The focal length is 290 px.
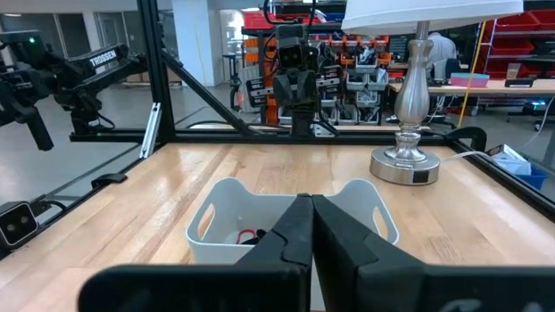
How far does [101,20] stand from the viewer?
3.90 meters

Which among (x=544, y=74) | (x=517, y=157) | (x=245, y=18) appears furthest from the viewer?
(x=544, y=74)

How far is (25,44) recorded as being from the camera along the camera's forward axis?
0.56 meters

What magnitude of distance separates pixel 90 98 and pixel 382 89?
5.260ft

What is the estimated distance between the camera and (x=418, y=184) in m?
0.48

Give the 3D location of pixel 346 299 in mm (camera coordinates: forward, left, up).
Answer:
(64, -15, -32)

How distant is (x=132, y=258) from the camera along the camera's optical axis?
13.17 inches

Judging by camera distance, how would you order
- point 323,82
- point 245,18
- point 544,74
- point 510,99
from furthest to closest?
point 510,99, point 544,74, point 245,18, point 323,82

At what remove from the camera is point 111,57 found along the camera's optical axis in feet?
2.20

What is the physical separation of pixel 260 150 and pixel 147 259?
1.201ft

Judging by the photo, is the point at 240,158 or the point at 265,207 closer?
the point at 265,207

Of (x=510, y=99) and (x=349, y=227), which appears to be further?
(x=510, y=99)

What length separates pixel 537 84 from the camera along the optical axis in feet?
5.91

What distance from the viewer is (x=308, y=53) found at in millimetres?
559

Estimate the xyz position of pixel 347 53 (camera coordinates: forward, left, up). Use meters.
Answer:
(1.855, -0.452, 0.664)

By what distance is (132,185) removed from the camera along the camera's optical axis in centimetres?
50.5

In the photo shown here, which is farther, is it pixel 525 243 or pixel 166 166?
pixel 166 166

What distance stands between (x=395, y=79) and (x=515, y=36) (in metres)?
2.07

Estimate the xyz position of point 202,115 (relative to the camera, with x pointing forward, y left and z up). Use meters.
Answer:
(3.164, 0.809, 0.442)

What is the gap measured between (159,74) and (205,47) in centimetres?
395.9

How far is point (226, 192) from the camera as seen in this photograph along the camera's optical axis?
1.144 feet

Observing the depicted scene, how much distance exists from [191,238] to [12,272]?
0.22m

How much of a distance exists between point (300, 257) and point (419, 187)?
1.545 feet
